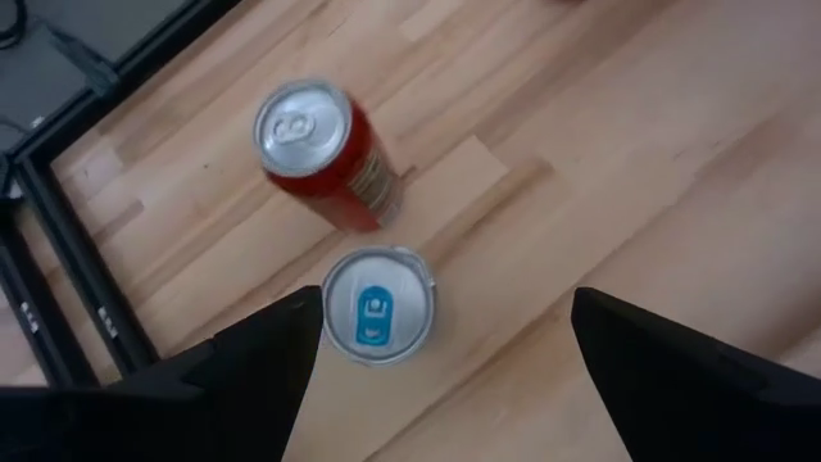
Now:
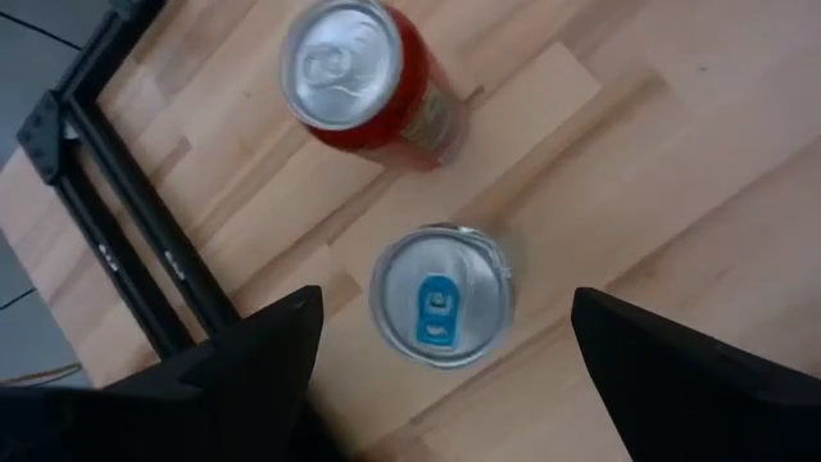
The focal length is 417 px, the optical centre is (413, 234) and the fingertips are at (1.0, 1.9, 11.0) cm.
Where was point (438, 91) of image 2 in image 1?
[379, 157]
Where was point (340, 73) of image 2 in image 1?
[303, 133]
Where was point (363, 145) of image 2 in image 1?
[316, 193]
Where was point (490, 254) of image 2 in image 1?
[418, 269]
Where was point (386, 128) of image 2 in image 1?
[336, 178]
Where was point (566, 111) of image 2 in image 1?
[481, 186]
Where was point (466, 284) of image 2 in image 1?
[399, 293]
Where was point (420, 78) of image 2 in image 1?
[365, 142]
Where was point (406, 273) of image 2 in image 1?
[348, 285]
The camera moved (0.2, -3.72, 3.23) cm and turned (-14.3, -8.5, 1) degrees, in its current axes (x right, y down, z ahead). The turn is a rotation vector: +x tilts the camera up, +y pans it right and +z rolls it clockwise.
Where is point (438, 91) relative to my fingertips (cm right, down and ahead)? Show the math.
Same point in image 1: (379, 157)
Lens distortion: small
With the camera's turn undone = (379, 157) rotated by (14.3, 8.5, -1) degrees = (439, 42)
Parallax in y = 42 − 91 = -49 px
Pixels from centre = 42 − 234 = -192 px
Depth = (focal length × move down − pixels from centre × move ahead) / parallax = (417 × (-3.72) − (-192) × 3.23) / (-49) = (-1551.24 − (-620.16)) / (-49) = -931.08 / (-49) = 19.0 cm
Right of the camera = (x − centre x) × depth / focal length = (438 − 413) × 19.0 / 417 = 1.1 cm
Down from the camera = (y − centre y) × depth / focal length = (91 − 234) × 19.0 / 417 = -6.5 cm
Offset = (right, down, depth) − fingertips = (1.1, -6.5, 19.0) − (1.0, 1.9, 11.0) = (0.1, -8.4, 8.0) cm
Between the fingers? no
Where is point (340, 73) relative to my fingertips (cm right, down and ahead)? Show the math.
Same point in image 1: (303, 133)
Lens distortion: small
With the camera's turn undone = (303, 133) rotated by (14.3, 8.5, -1) degrees = (357, 20)
Parallax in y = 20 − 73 = -53 px
Pixels from centre = 20 − 234 = -214 px
Depth = (focal length × move down − pixels from centre × move ahead) / parallax = (417 × (-3.72) − (-214) × 3.23) / (-53) = (-1551.24 − (-691.22)) / (-53) = -860.02 / (-53) = 16.2 cm
Right of the camera = (x − centre x) × depth / focal length = (340 − 413) × 16.2 / 417 = -2.8 cm
Down from the camera = (y − centre y) × depth / focal length = (73 − 234) × 16.2 / 417 = -6.3 cm
Offset = (right, down, depth) − fingertips = (-2.8, -6.3, 16.2) − (1.0, 1.9, 11.0) = (-3.8, -8.2, 5.2) cm
Between the fingers? no
